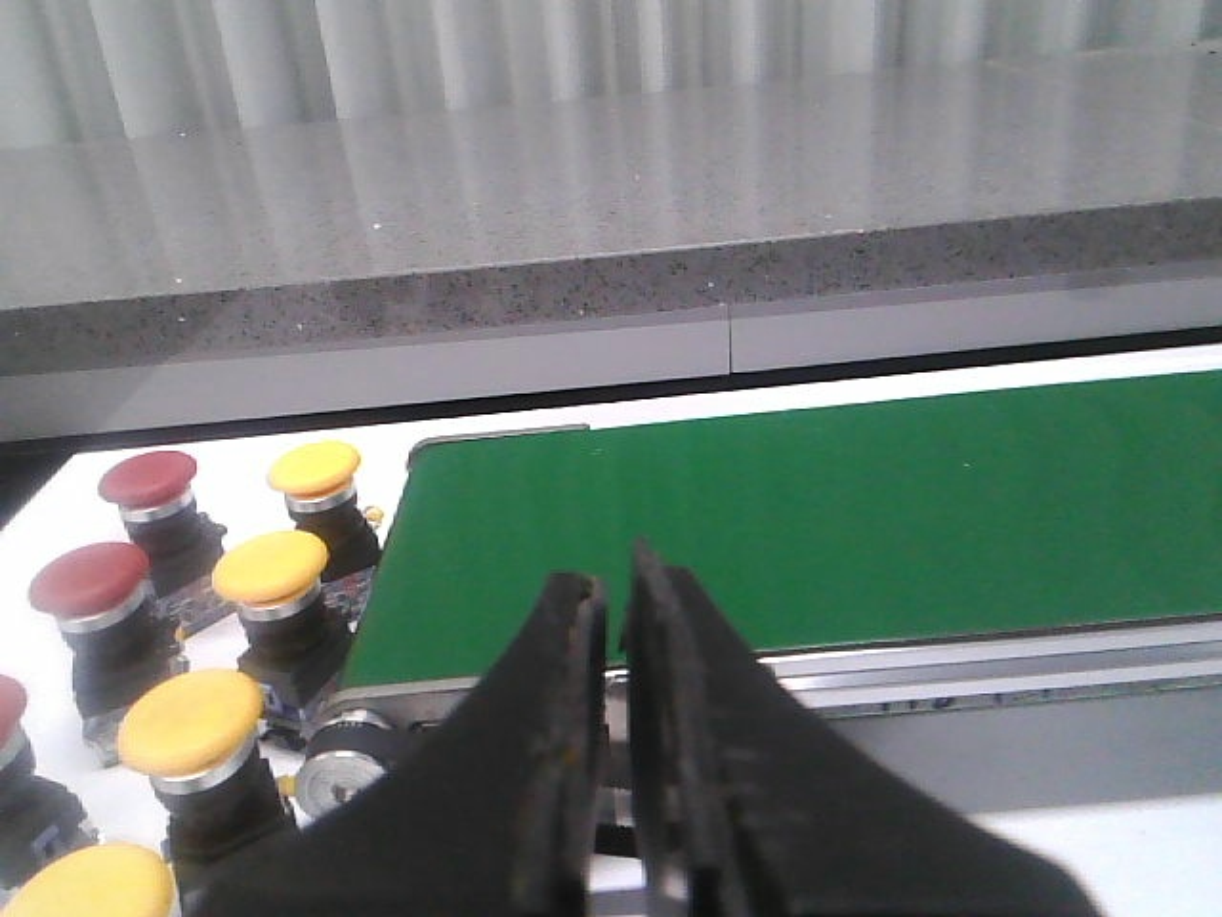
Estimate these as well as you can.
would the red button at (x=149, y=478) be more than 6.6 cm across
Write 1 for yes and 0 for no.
0
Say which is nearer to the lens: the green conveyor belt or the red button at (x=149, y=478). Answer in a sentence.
That would be the green conveyor belt.
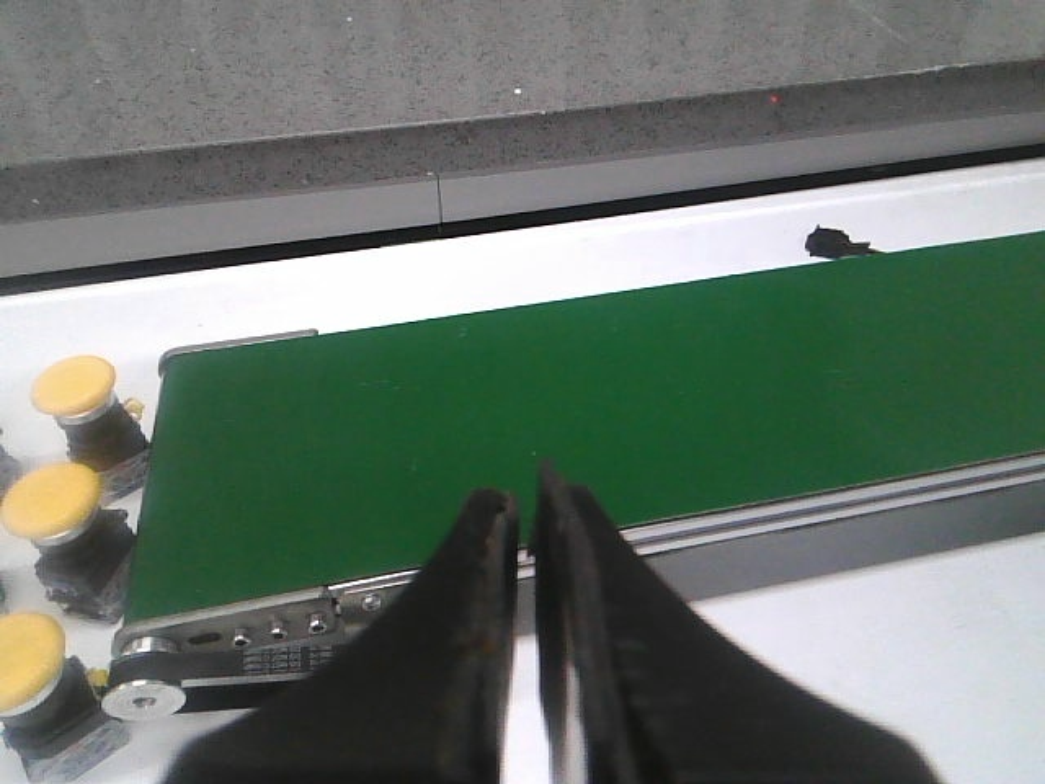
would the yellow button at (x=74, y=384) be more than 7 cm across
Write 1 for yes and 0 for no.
0
